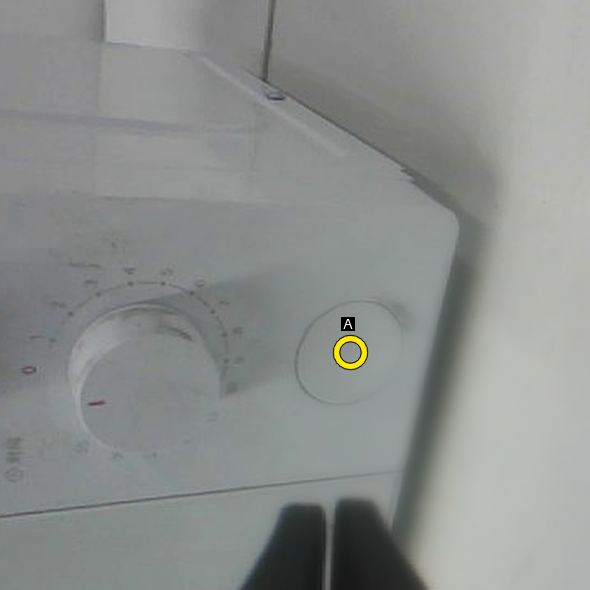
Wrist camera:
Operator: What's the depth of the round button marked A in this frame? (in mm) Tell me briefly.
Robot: Close to 248 millimetres.
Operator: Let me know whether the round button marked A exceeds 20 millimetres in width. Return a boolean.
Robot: true
